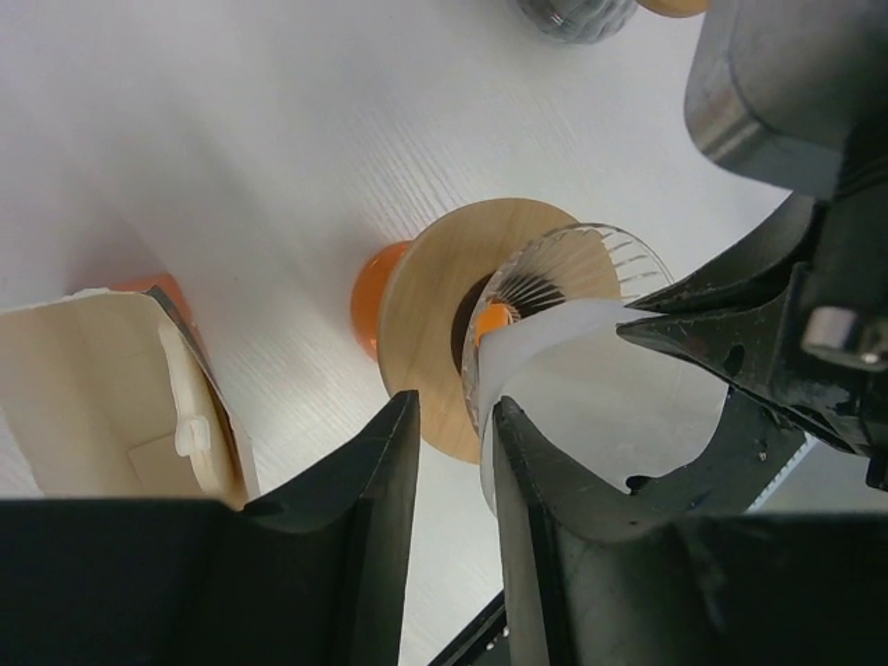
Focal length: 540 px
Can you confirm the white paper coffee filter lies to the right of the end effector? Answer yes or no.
yes
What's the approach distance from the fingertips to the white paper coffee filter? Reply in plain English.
The forward distance from the fingertips along the gripper's pointing direction to the white paper coffee filter is 1.0 inches.
